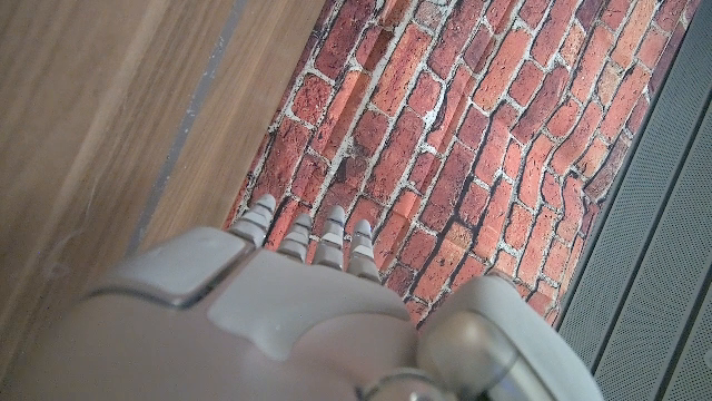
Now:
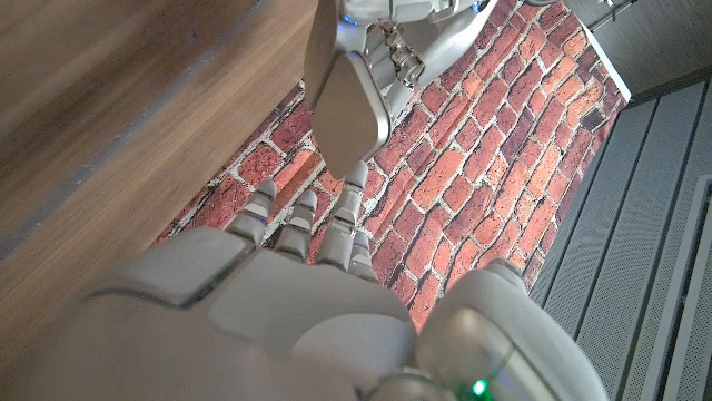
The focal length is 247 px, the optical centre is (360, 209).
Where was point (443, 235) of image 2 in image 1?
[511, 137]
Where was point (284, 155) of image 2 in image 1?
[332, 82]
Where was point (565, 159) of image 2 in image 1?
[664, 7]
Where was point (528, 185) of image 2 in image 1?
[613, 54]
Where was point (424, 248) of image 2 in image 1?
[493, 154]
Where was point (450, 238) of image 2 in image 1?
[519, 139]
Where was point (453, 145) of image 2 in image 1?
[516, 24]
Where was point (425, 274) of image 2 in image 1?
[496, 180]
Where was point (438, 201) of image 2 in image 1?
[504, 97]
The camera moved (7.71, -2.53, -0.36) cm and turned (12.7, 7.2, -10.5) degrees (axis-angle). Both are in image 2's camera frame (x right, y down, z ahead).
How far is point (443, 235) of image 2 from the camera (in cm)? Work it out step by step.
In image 1: (511, 137)
Lens distortion: small
Without the rotation = (511, 137) rotated by (-12.7, -7.2, 10.5) degrees = (473, 219)
Shift in x = 473 - 443 = 30 px
Pixels from centre = 473 - 360 = 113 px
Depth = (focal length * move right - pixels from centre * move ahead) / shift = (247 * 7.71 - 113 * (-0.36)) / 30 = (1904.37 - (-40.68)) / 30 = 1945.05 / 30 = 64.8 cm
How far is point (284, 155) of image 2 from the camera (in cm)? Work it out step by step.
In image 1: (332, 82)
Lens distortion: small, but non-square pixels can throw off triangulation
Depth by eye ≈ 53.3 cm
